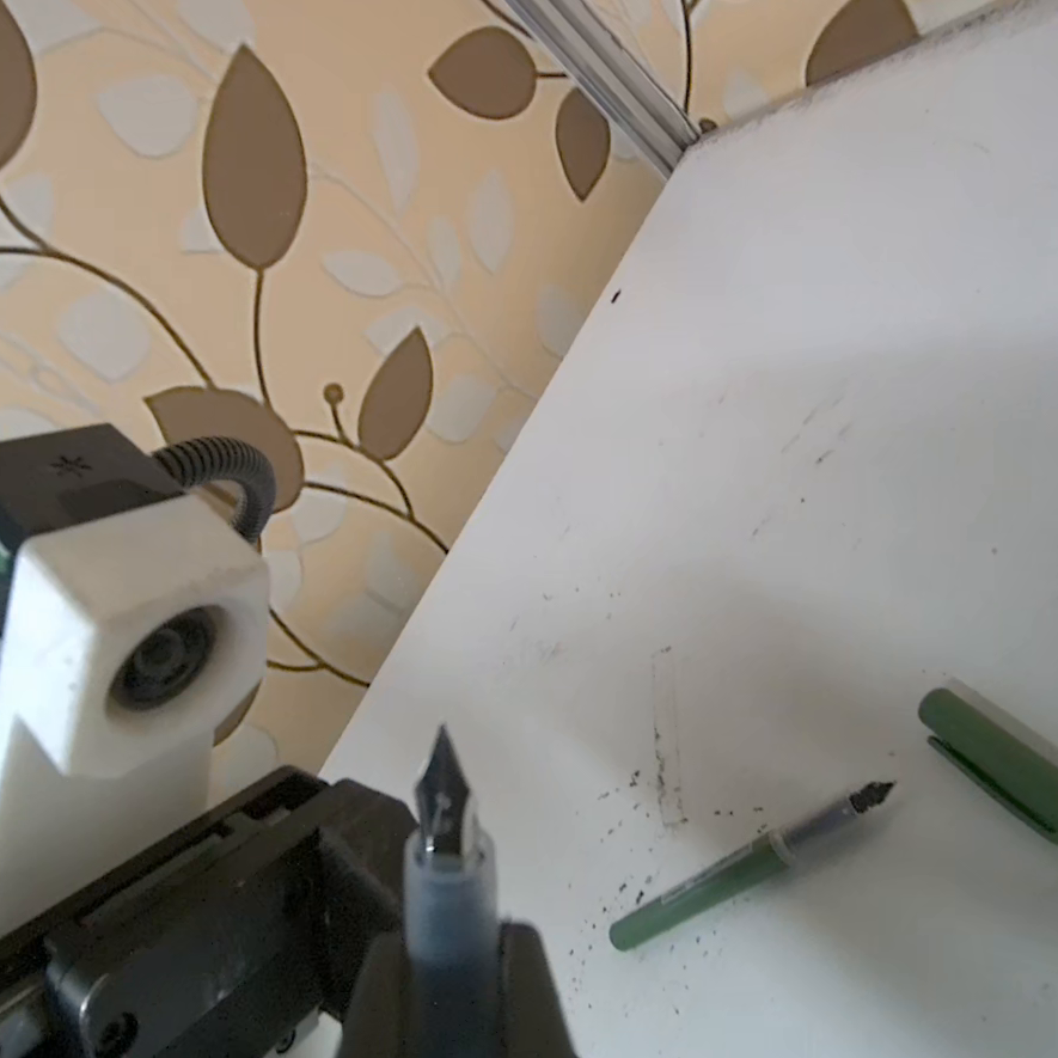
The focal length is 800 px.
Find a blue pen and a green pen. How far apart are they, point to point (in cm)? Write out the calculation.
Blue pen: at (447, 854), depth ≈ 8.5 cm
Green pen: at (766, 854), depth ≈ 28.0 cm
Difference across the image ≈ 13.4 cm
Depth difference = 28.0 - 8.5 = 19.5 cm
Distance = √(difference across the image² + depth difference²) = √(13.4² + 19.5²) = 23.7 cm
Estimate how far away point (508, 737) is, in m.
0.455
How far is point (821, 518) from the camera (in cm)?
35.1
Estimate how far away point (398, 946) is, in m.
0.088
